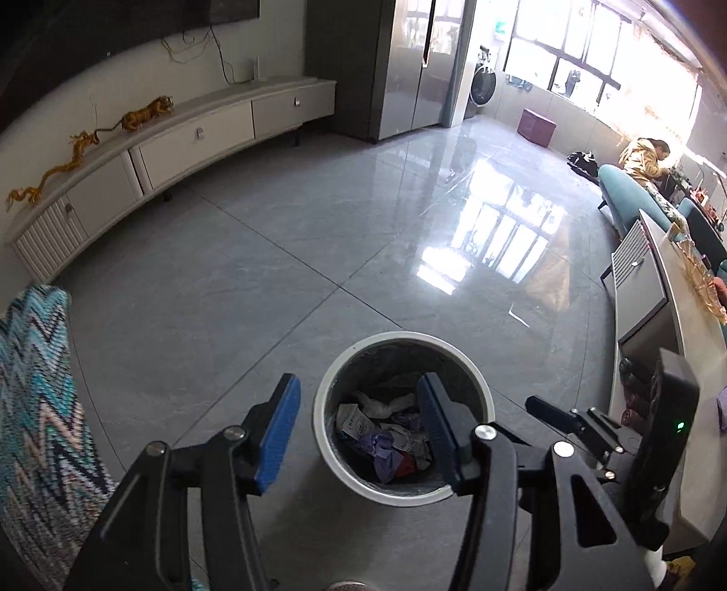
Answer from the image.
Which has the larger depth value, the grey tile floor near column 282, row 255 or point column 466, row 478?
the grey tile floor near column 282, row 255

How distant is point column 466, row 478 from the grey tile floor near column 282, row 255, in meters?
about 0.865 m

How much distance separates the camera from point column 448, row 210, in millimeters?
about 1099 mm

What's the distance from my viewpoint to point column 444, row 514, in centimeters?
about 45.7 cm

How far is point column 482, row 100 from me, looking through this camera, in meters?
about 2.075 m

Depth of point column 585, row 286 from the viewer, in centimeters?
about 92.9 cm

